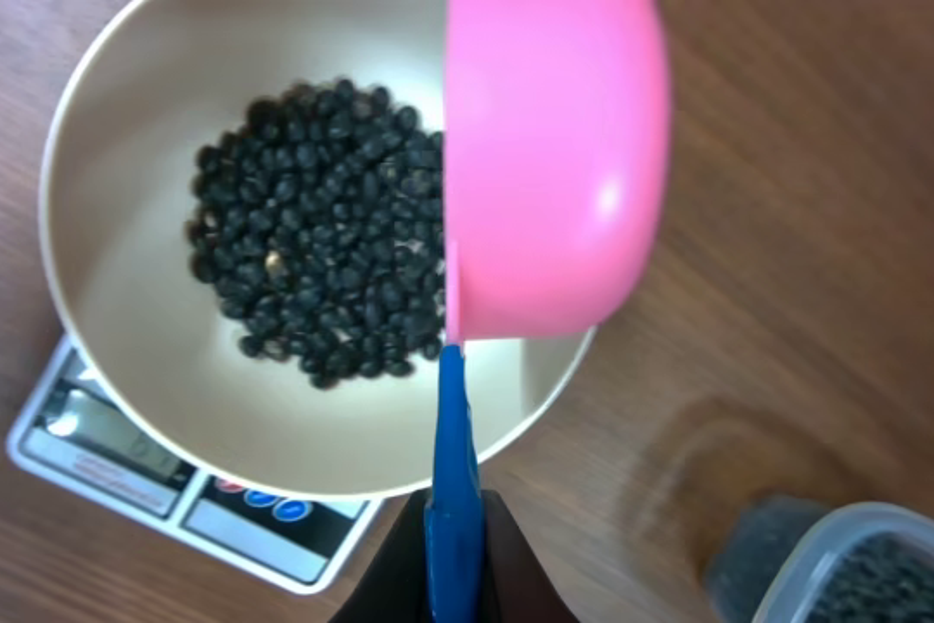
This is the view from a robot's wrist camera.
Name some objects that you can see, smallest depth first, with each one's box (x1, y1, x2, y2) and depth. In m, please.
1. white bowl: [40, 0, 590, 498], 0.175 m
2. black bean: [285, 116, 306, 144], 0.210 m
3. black bean: [294, 144, 318, 170], 0.210 m
4. black bean: [273, 175, 299, 202], 0.211 m
5. black bean: [190, 253, 218, 284], 0.211 m
6. black bean: [327, 111, 353, 140], 0.213 m
7. black bean: [220, 298, 247, 320], 0.216 m
8. black bean: [394, 106, 419, 135], 0.218 m
9. digital kitchen scale: [7, 337, 382, 595], 0.236 m

